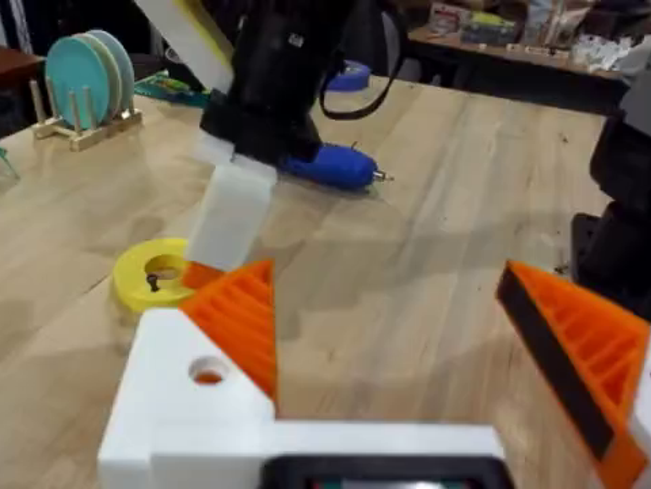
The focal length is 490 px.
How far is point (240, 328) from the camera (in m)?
0.152
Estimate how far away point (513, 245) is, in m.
0.506
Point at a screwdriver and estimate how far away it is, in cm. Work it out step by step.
Pixel: (343, 169)
Opposite edges: (333, 186), (343, 147)
Size in pixels = √((343 - 333)² + (186 - 147)²) = 40 px
True size ≈ 4.7 cm
Distance from the camera = focal length · true size / size in pixels = 490 · 4.7 / 40 = 57.6 cm
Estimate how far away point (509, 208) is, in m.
0.567
